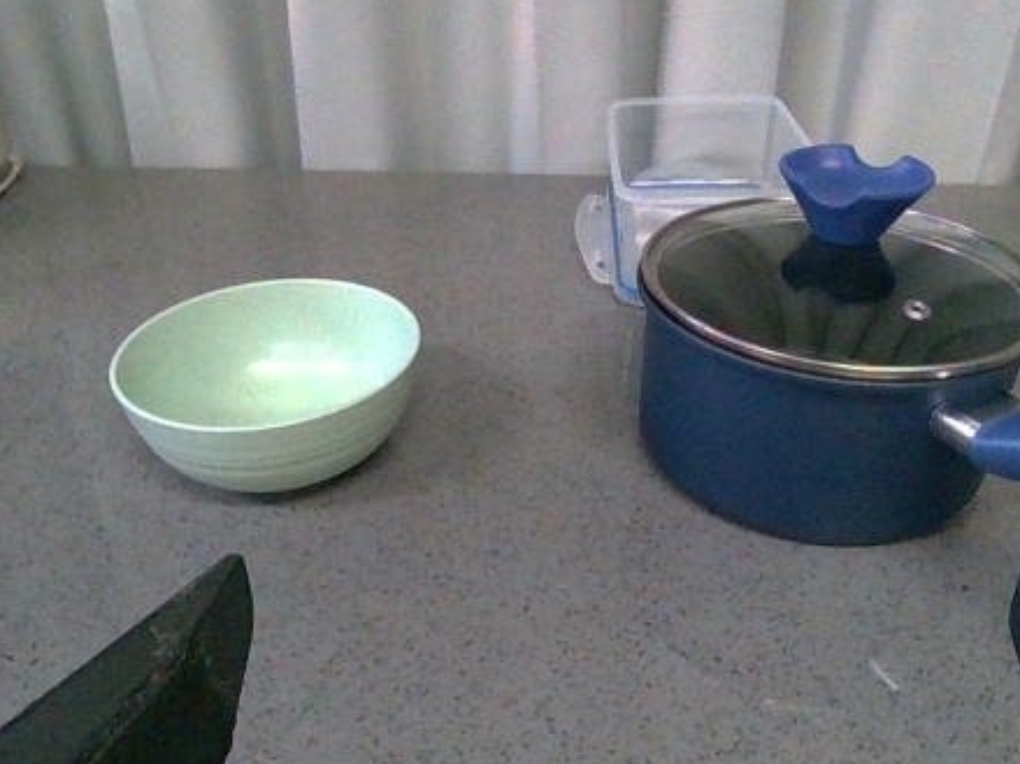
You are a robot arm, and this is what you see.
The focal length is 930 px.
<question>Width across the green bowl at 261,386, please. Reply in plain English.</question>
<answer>Roughly 4.9 inches.</answer>
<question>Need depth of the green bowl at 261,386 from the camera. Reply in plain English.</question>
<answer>Estimated at 18.3 inches.</answer>
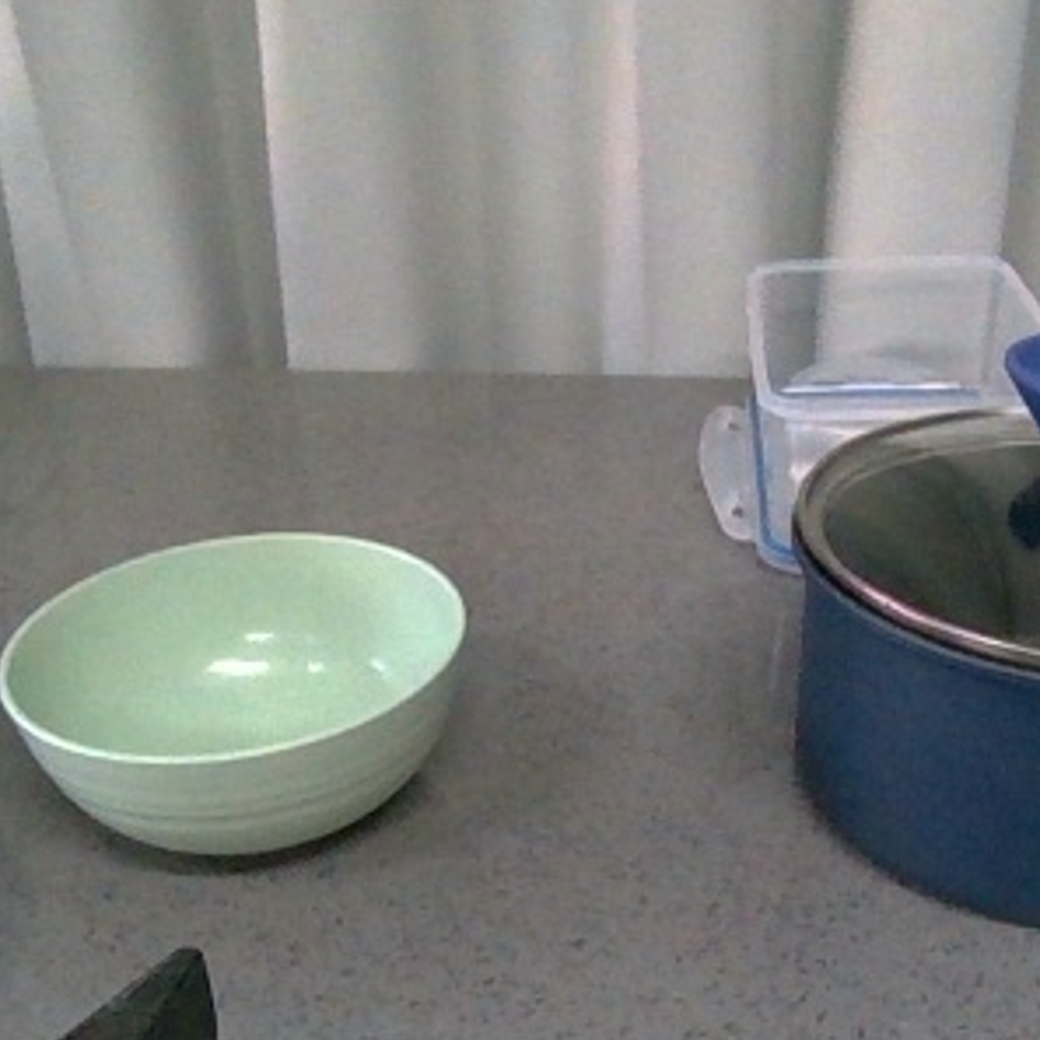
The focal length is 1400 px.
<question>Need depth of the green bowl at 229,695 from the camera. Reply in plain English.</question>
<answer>Estimated at 18.3 inches.</answer>
